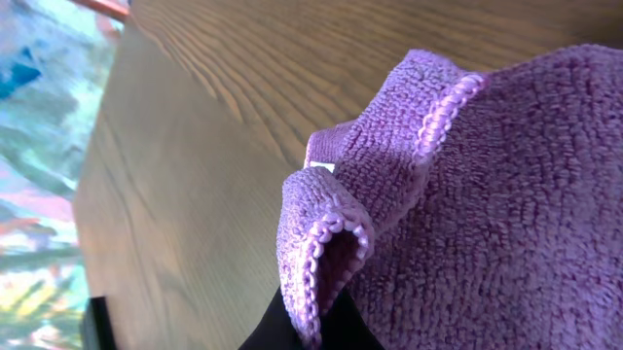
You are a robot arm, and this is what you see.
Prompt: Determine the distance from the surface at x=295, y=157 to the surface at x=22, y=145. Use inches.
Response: 39.5

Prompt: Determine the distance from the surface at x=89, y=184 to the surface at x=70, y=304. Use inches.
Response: 33.2

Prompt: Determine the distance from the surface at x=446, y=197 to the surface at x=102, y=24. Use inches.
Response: 38.7

